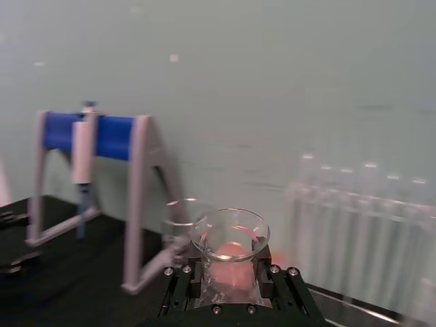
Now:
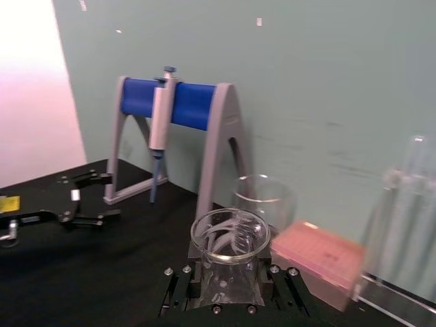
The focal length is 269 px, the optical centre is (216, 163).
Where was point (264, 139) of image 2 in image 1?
[189, 165]
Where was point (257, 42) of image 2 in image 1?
[174, 77]
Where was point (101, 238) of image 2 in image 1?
[21, 285]
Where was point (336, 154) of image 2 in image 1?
[251, 174]
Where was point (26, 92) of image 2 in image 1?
out of view
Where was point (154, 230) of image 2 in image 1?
[84, 267]
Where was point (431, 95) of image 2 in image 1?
[313, 119]
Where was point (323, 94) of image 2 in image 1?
[234, 121]
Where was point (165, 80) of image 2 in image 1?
[84, 114]
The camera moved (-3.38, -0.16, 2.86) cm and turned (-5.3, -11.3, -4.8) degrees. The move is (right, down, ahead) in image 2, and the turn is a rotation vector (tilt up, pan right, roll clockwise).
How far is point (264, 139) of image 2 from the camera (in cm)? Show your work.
Same point in image 1: (189, 165)
Lens distortion: small
Without the rotation = (189, 165) rotated by (5.3, 11.3, 4.8) degrees = (243, 140)
Parallax in x = 243 − 264 = -21 px
Pixels from centre = 243 − 216 = 27 px
Depth = (focal length × move right − pixels from centre × move ahead) / parallax = (269 × (-3.38) − 27 × 2.86) / (-21) = (-909.22 − 77.22) / (-21) = -986.44 / (-21) = 47.0 cm
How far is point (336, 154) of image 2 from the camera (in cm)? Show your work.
Same point in image 1: (251, 174)
Lens distortion: small
Without the rotation = (251, 174) rotated by (5.3, 11.3, 4.8) degrees = (307, 154)
Parallax in x = 307 − 336 = -29 px
Pixels from centre = 307 − 216 = 91 px
Depth = (focal length × move right − pixels from centre × move ahead) / parallax = (269 × (-3.38) − 91 × 2.86) / (-29) = (-909.22 − 260.26) / (-29) = -1169.48 / (-29) = 40.3 cm
